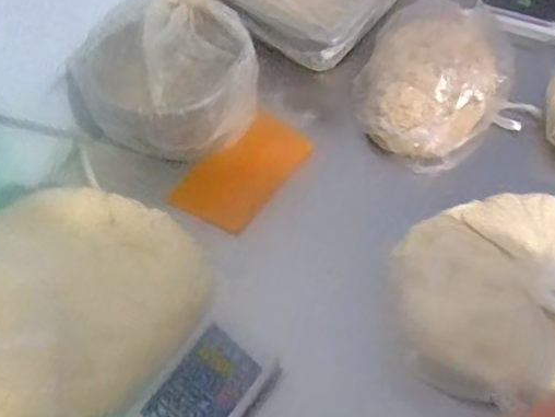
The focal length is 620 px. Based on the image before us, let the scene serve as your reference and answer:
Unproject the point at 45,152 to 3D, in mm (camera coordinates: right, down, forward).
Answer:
(-302, -74, 851)

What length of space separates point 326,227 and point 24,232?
0.350 m

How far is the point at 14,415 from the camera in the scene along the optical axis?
1.564 feet

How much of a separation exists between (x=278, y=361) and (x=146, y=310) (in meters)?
0.203

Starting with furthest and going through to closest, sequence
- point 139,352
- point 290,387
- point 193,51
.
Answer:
point 193,51 → point 290,387 → point 139,352

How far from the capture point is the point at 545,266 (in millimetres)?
645

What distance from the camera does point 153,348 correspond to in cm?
55.9

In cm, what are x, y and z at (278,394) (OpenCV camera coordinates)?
(0.2, 20.9, 71.6)

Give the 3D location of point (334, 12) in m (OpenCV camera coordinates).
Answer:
(0.081, -0.275, 0.862)

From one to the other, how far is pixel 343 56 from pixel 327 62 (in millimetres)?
27

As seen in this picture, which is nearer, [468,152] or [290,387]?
[290,387]

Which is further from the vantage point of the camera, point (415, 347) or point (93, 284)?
point (415, 347)

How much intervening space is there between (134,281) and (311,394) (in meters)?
0.261

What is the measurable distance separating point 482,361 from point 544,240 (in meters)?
0.156

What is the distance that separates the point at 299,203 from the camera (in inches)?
31.64

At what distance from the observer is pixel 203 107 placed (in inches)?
29.82

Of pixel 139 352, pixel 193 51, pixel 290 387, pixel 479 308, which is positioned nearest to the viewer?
pixel 139 352

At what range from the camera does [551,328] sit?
613 mm

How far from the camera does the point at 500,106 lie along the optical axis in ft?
2.752

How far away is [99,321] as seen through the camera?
53.6 cm

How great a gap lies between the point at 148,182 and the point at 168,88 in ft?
0.530

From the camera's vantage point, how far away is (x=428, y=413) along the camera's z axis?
27.68 inches

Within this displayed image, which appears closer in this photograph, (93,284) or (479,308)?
(93,284)
